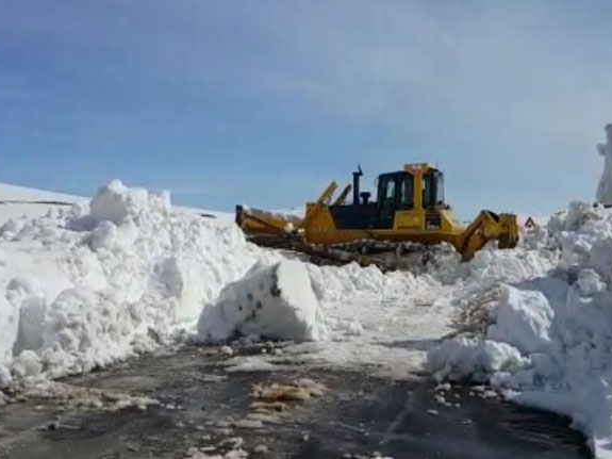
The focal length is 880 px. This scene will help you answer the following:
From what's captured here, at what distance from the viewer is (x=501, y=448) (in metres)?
6.15

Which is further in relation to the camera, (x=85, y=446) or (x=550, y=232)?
(x=550, y=232)

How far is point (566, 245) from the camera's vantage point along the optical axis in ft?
33.0

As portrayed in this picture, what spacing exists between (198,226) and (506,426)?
7911 millimetres

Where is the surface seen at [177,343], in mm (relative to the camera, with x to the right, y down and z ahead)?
(-1516, 1342, 10441)

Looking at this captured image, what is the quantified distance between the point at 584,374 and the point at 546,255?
1233cm

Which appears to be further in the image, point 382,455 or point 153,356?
point 153,356

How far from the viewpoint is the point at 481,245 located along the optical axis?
20183 millimetres

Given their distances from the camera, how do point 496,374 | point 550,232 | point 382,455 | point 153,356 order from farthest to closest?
point 550,232 → point 153,356 → point 496,374 → point 382,455

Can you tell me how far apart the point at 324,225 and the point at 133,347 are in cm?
1275

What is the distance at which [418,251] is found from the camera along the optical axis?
19769 mm

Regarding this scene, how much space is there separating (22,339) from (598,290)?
218 inches

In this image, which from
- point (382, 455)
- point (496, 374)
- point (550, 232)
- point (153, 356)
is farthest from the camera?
point (550, 232)

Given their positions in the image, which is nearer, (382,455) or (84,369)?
(382,455)

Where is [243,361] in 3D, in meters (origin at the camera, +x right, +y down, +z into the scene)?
(-0.66, 1.38, 9.26)

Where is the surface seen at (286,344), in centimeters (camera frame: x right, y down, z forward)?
(-22, 134, 1031)

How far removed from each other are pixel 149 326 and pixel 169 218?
3.34 meters

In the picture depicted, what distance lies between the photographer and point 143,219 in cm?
1265

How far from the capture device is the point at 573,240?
1003cm

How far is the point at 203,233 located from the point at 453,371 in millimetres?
6375

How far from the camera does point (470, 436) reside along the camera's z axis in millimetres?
6455

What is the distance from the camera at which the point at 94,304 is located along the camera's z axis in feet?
31.2

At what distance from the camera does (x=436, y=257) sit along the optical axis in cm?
1951
